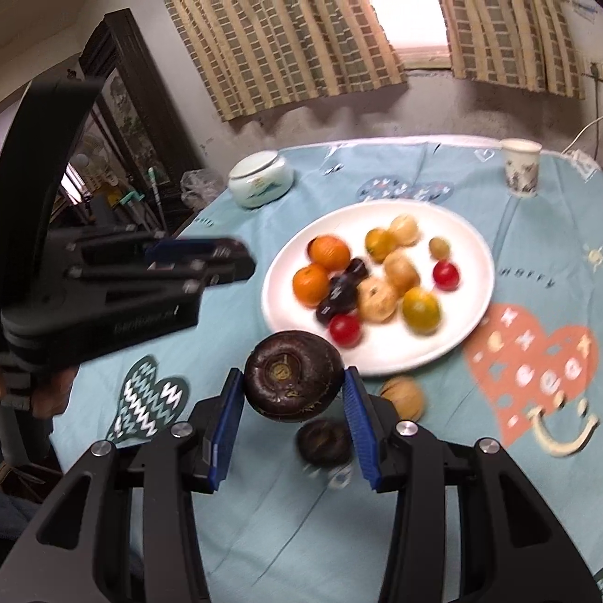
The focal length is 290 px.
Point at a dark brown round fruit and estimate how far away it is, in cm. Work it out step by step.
Pixel: (291, 376)
Endpoints: (243, 376), (343, 376)
Apparent size = 343 − 243 = 100 px
Real size ≈ 4.1 cm
Depth = focal length × real size ÷ apparent size = 290 × 4.1 ÷ 100 = 11.9 cm
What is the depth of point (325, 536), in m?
0.167
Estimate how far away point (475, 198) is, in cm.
35.0
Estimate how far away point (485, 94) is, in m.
0.618
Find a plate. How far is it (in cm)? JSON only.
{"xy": [472, 234], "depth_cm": 27.0}
